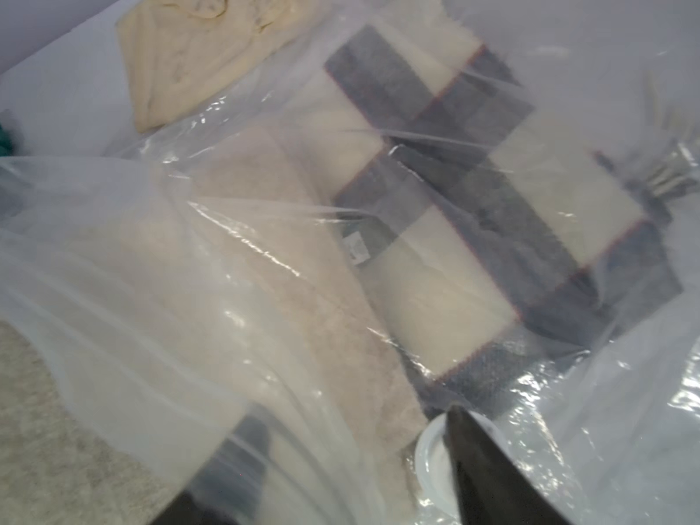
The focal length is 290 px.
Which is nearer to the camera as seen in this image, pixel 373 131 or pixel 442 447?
pixel 442 447

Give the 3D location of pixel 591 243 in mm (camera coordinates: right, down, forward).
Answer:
(161, -12, 193)

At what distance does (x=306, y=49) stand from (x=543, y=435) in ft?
1.126

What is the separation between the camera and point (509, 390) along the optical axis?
201mm

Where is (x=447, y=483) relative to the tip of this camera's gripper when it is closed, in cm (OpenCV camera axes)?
(6.2, 8.5, 9.7)

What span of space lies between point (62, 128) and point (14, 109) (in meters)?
0.107

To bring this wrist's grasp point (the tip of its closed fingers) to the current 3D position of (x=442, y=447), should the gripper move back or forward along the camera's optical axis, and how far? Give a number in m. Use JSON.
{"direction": "forward", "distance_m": 0.102}

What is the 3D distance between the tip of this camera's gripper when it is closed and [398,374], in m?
0.132

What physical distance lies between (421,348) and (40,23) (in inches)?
22.39

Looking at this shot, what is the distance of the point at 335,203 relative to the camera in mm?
246

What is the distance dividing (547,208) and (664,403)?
131mm

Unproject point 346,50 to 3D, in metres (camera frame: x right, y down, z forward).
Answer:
(-0.003, -0.174, 0.257)

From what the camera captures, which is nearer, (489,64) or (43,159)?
(489,64)

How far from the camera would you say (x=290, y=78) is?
0.272 meters

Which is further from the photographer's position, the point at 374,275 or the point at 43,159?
the point at 43,159

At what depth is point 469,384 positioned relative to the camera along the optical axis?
0.207 metres

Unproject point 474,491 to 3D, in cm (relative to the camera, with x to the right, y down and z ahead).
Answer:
(3.2, 5.5, 7.6)

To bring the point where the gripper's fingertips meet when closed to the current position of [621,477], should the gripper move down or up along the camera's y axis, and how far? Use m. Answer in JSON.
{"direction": "down", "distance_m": 0.075}

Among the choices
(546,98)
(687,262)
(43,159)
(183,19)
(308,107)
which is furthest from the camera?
(43,159)

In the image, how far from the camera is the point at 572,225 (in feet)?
0.648

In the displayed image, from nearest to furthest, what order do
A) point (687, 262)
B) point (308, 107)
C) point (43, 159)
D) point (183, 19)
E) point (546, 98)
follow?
point (687, 262), point (546, 98), point (308, 107), point (183, 19), point (43, 159)

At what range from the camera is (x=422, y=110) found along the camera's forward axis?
0.764ft

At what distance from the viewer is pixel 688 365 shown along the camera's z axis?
0.175 meters

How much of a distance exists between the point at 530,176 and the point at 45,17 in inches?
22.36

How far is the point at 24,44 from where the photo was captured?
38.4 centimetres

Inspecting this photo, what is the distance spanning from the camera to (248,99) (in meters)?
0.286

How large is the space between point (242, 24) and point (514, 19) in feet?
0.802
